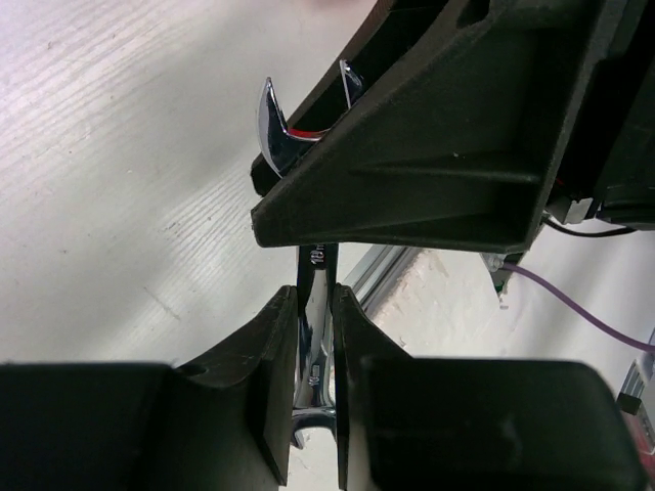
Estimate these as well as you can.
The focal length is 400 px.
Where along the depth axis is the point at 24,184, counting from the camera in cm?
Somewhere near 18.8 cm.

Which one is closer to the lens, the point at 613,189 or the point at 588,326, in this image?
The point at 613,189 is closer to the camera.

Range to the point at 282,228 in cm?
11.5 cm or so.

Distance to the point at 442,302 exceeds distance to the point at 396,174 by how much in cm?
Roughly 25.8 cm.

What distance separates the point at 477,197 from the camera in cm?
The camera is 11.7 cm from the point at 477,197.

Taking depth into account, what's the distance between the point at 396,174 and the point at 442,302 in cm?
About 28.0 cm apart.

